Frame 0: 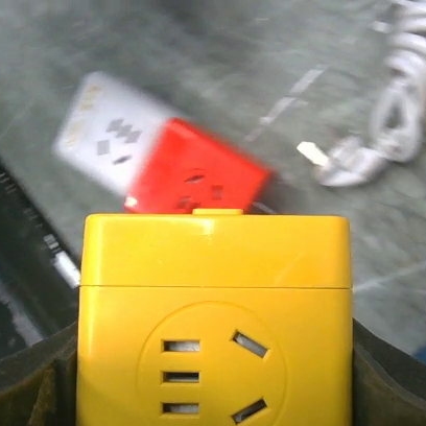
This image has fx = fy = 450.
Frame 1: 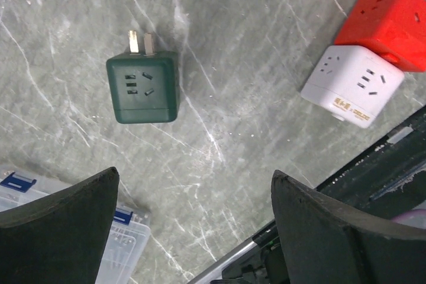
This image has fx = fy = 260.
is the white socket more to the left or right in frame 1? Right
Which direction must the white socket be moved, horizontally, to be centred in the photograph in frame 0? Right
